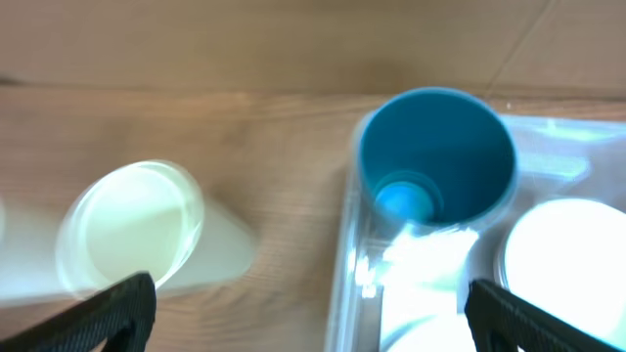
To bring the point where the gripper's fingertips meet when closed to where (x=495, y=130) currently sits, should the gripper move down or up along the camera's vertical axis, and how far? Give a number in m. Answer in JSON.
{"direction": "up", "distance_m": 0.059}

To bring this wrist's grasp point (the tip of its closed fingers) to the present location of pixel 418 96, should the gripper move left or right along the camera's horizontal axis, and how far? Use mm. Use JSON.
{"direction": "right", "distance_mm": 59}

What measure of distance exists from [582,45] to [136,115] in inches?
20.53

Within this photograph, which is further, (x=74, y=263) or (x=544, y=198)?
(x=544, y=198)

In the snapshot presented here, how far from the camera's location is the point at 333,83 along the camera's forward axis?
0.382 m

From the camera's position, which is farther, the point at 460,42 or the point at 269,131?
the point at 269,131

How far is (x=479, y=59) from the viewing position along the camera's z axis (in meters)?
0.311

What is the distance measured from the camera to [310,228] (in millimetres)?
362

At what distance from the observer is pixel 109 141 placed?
0.443m

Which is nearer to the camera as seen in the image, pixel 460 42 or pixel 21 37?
pixel 460 42

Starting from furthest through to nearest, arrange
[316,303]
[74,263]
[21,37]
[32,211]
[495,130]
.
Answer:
1. [32,211]
2. [21,37]
3. [316,303]
4. [74,263]
5. [495,130]

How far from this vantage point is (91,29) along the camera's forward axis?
0.336 meters

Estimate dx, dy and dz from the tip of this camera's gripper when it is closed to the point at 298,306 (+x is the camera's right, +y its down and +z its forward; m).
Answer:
(-0.015, 0.104, 0.241)

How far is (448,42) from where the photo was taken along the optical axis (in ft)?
0.965

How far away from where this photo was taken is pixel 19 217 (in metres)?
0.422

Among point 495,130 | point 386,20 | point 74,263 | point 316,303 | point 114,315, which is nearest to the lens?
point 114,315

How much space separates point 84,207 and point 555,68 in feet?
1.417

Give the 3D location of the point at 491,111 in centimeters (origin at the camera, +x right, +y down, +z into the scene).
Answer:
(9.4, -3.5, 16.7)

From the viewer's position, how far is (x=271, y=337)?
13.00 inches

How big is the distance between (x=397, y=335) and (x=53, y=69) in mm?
544

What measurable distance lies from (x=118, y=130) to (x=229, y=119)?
0.165 metres

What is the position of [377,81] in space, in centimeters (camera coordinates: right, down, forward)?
(7.3, -11.0, 36.7)

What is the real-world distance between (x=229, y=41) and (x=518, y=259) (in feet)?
1.122

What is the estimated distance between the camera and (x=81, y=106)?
0.471 metres

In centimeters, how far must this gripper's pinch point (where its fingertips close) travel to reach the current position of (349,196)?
14.8

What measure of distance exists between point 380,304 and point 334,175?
0.150 m

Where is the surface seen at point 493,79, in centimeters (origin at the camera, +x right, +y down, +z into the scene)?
(19.3, -10.5, 33.9)
